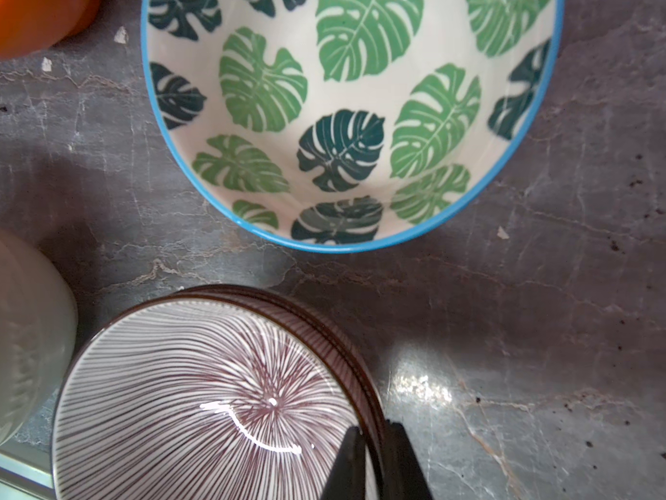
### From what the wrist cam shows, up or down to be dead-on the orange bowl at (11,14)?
up

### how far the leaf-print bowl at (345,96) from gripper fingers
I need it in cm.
~12.3 centimeters

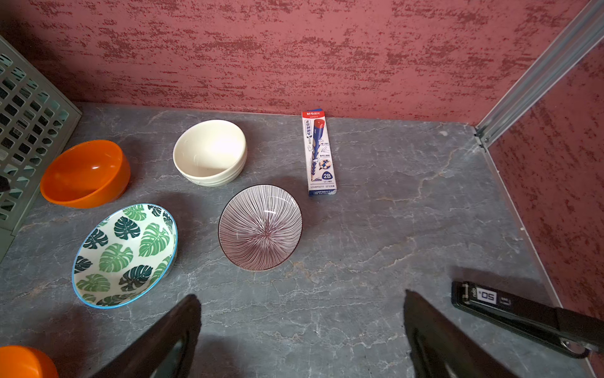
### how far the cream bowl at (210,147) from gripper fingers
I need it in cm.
~35.0 centimeters

